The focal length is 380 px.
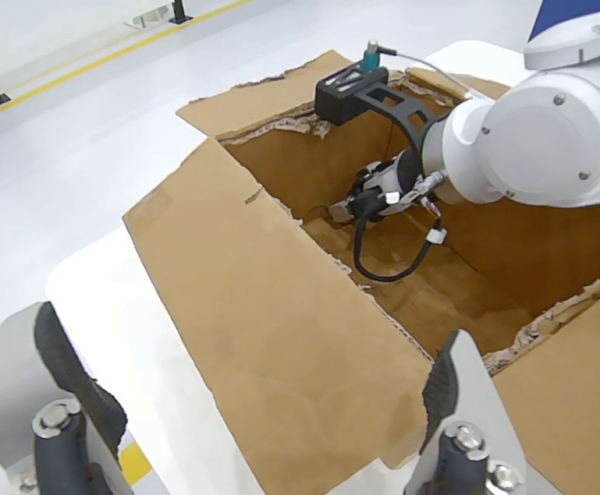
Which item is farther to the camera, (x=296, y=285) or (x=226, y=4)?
(x=226, y=4)

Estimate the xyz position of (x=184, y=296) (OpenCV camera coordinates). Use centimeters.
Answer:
(-8.7, 3.6, 27.4)

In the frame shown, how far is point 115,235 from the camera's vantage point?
1.660 ft

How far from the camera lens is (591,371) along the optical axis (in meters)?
0.196

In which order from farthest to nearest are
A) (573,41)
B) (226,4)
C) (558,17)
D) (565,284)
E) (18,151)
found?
(226,4) → (18,151) → (558,17) → (565,284) → (573,41)

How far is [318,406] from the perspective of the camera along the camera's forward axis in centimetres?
20.6

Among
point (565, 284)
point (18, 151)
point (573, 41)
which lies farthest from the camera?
point (18, 151)

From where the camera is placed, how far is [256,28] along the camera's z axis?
8.848 feet

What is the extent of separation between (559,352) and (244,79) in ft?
7.420

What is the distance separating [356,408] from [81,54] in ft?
10.351

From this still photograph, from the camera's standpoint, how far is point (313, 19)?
2760 millimetres

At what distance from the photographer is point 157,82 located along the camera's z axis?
2.236 metres

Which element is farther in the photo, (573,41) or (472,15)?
(472,15)

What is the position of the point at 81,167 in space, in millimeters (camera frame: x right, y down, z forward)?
(-1008, -381, 1698)

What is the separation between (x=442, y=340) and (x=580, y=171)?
8.31 inches

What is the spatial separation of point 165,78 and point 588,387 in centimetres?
249.7

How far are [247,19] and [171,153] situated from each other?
5.205 ft

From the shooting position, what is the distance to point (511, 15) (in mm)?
2712

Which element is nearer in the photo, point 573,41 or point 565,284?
point 573,41

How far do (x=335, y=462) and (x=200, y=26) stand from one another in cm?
317.2

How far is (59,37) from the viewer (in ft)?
7.787

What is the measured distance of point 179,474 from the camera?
0.949ft

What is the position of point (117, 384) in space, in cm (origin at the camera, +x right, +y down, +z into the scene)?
(-18.6, 13.8, 34.7)
